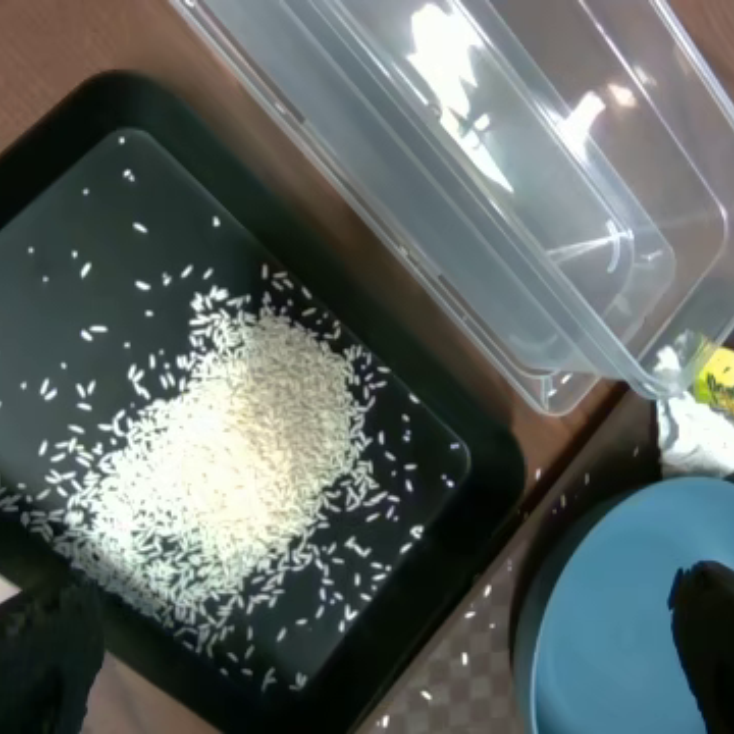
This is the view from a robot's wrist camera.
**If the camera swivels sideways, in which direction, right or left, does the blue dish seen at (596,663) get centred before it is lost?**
Right.

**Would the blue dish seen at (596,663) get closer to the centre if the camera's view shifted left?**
No.

